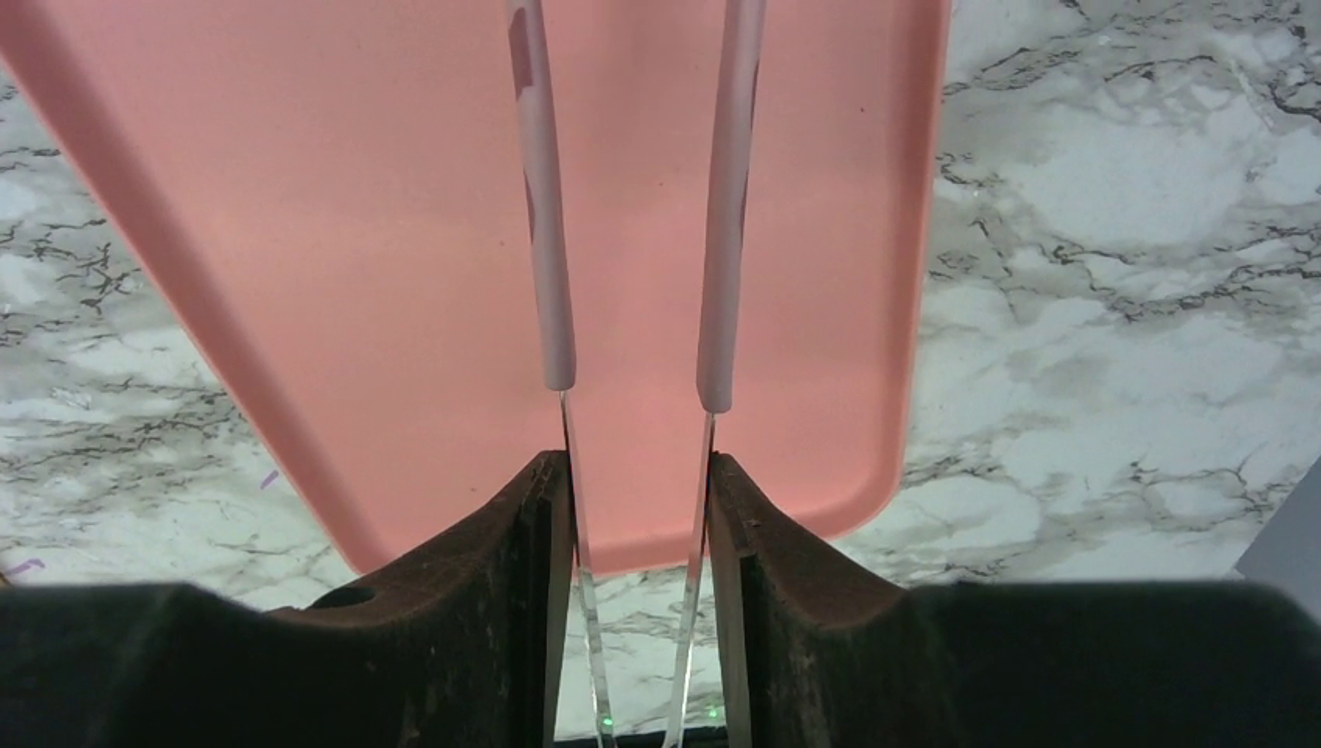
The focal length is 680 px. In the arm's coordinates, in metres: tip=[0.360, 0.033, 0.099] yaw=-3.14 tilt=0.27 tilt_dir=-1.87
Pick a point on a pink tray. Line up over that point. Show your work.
Pink tray: at (287, 131)
Going straight down, the gripper lands at: (626, 292)
Offset right in the picture ≈ -0.087 m
Offset up in the picture ≈ 0.054 m
Picture right, in the arm's axes = (cos(yaw), sin(yaw)) = (cos(-3.14), sin(-3.14)) = (-1.000, -0.002)
Picture up, in the arm's axes = (-sin(yaw), cos(yaw)) = (0.002, -1.000)
Move = offset right × picture right + offset up × picture up = -0.087 × (-1.000, -0.002) + 0.054 × (0.002, -1.000) = (0.087, -0.054) m
Goal = tip + move = (0.360, 0.033) + (0.087, -0.054) = (0.447, -0.021) m
Distance to move = √(0.087² + (-0.054)²) = 0.102 m
Lined up to begin with (within 0.02 m)? 0.102 ≥ 0.02, so no
